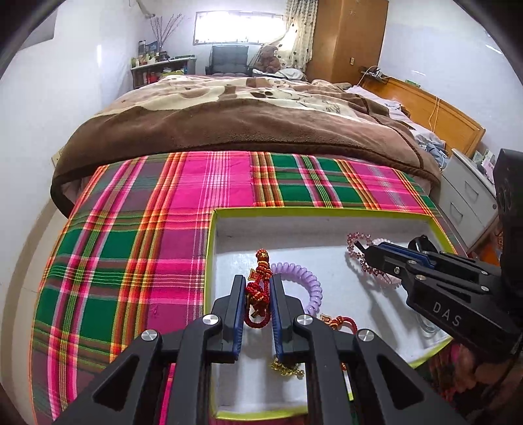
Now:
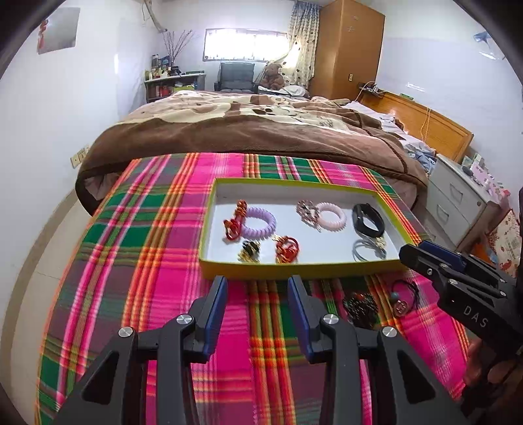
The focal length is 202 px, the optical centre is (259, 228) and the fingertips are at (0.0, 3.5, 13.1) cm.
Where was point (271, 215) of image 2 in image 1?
[313, 279]
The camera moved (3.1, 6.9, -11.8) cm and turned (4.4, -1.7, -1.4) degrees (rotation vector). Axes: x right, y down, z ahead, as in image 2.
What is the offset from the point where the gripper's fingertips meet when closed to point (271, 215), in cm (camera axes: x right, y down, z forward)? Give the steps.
Same point in image 1: (313, 279)
Lens distortion: small
Without the rotation = (313, 279) rotated by (-4.4, 1.7, 1.4) degrees = (319, 298)
Shift in y = 298 - 215 = 83 px
Pixels from centre = 298 - 228 = 70 px
Depth = (focal length * move down - pixels from centre * move ahead) / shift = (202 * 6.9 - 70 * (-11.8)) / 83 = (1393.8 - (-826)) / 83 = 2219.8 / 83 = 26.7 cm
Right of the camera = (x - centre x) * depth / focal length = (271 - 259) * 26.7 / 202 = 1.6 cm
Down from the camera = (y - centre y) * depth / focal length = (215 - 228) * 26.7 / 202 = -1.7 cm
From the fingertips = (right, down, depth) - fingertips = (1.6, -1.7, 26.7) - (0.0, 3.5, 13.1) = (1.6, -5.2, 13.6) cm
Between the fingers? no
